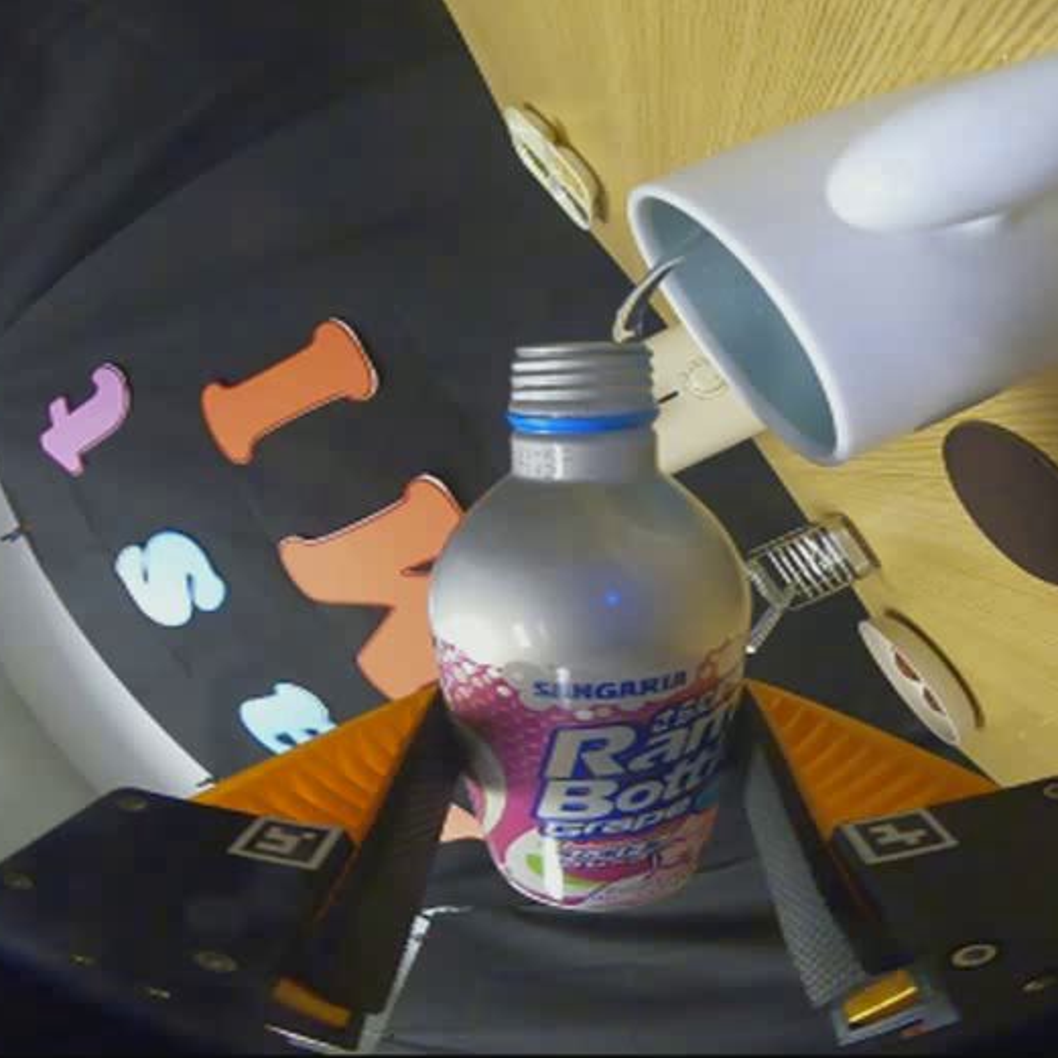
The silver bottle stays where it is. Does the dark round coaster seen at (1020,498) need to be moved left or right to reach it?
Answer:
Left
Does the silver bottle stay within the width that fits between gripper fingers opened to 2.8 cm?
Answer:
No
Thinking about the silver bottle, would the dark round coaster seen at (1020,498) need to go farther away from the camera or closer to the camera to end up in the same spot?
Answer:
Closer
